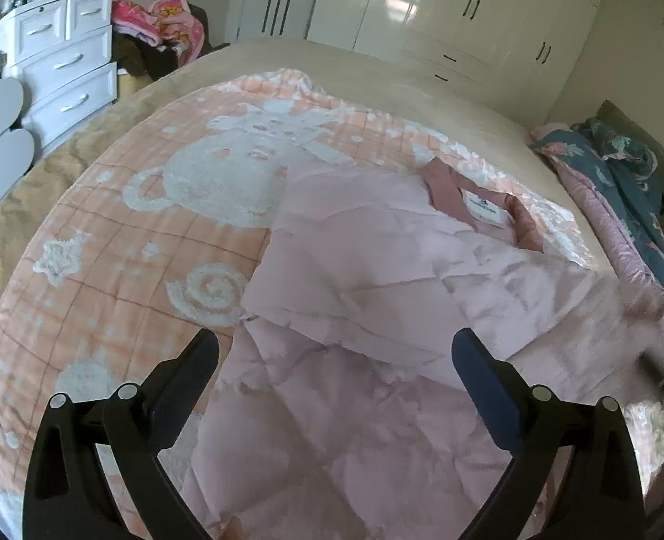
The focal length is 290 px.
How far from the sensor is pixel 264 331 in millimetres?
198

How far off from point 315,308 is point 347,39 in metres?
2.512

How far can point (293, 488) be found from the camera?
134 millimetres

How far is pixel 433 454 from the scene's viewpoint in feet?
0.552

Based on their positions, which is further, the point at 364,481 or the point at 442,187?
the point at 442,187

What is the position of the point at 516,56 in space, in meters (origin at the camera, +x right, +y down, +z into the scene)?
(1.631, -1.841, 1.586)

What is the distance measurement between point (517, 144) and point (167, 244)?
128.7 centimetres

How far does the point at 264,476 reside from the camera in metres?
0.134

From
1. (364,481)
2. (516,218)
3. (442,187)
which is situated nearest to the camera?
(364,481)

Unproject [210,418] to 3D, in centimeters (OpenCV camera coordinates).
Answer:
(-7.6, 9.4, 15.0)

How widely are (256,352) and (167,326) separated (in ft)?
0.260

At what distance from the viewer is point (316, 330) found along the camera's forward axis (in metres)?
0.193

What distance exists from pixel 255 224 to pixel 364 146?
27.2 cm

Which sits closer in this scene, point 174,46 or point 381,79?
point 381,79

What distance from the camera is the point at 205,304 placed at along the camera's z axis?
221 mm

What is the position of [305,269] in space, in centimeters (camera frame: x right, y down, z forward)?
(-2.0, 0.0, 21.2)

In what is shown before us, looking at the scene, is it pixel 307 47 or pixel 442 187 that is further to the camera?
pixel 307 47

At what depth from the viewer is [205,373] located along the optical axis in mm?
93

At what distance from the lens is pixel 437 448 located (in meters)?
0.172

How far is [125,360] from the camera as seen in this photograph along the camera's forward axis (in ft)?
0.556

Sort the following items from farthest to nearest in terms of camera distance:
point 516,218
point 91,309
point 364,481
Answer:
point 516,218, point 91,309, point 364,481

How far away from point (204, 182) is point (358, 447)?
0.307m

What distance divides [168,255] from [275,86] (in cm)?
42.6
